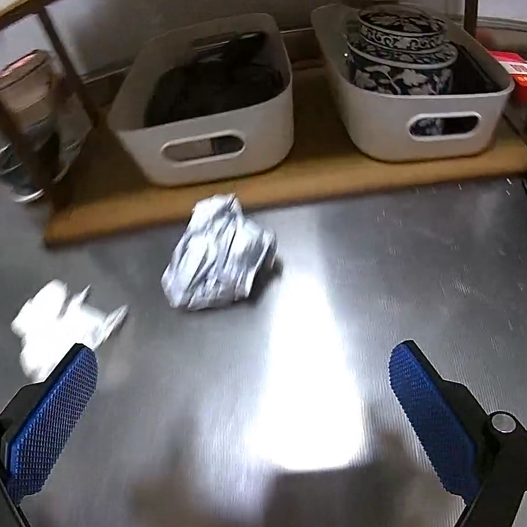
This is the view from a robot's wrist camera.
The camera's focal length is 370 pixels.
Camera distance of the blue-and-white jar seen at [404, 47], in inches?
7.6in

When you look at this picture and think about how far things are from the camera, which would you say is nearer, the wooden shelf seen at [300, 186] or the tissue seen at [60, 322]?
the tissue

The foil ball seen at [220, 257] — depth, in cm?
19.8cm

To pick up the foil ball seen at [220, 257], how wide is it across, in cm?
7.1cm

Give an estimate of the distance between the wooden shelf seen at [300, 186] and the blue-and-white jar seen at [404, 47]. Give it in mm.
126mm

